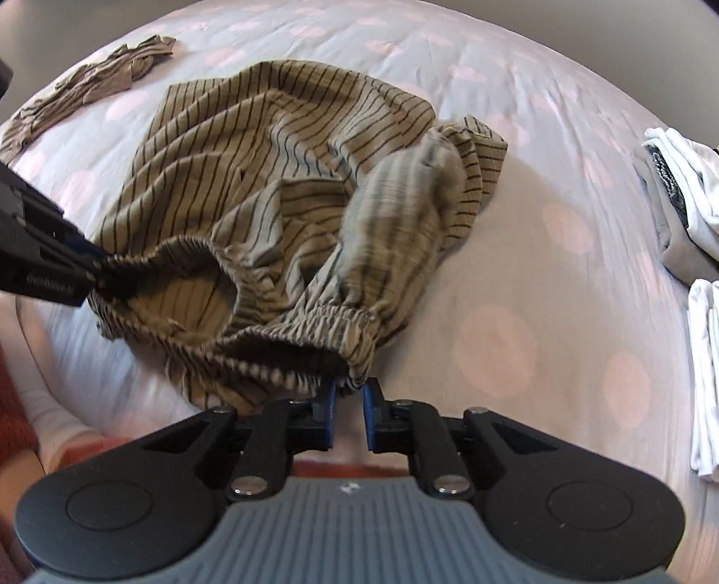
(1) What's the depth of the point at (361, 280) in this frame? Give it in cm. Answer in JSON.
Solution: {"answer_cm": 15.7}
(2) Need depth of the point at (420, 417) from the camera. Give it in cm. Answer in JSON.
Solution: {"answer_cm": 8.7}
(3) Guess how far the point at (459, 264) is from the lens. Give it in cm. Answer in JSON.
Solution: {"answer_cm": 27.2}
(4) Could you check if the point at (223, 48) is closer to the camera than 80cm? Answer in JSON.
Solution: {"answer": true}
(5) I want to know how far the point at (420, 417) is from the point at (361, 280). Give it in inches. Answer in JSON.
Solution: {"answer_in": 3.2}
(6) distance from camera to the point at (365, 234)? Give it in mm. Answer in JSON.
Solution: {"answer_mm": 169}
